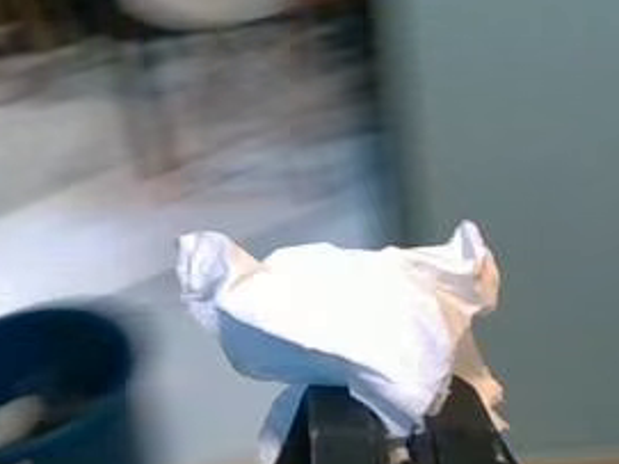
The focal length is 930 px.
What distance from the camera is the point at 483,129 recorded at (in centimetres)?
90.6

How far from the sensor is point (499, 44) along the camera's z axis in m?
0.865

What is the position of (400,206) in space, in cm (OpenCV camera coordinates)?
(9.3, -2.5, 95.9)

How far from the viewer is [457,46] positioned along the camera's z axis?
34.22 inches

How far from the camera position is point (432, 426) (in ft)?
0.283

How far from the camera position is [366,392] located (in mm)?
90

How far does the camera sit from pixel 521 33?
85.8 cm

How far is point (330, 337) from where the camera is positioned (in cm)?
9.6

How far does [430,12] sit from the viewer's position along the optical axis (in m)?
0.855

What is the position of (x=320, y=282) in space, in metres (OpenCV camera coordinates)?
(0.001, 0.006, 0.104)

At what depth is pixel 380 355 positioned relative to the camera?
9.4cm
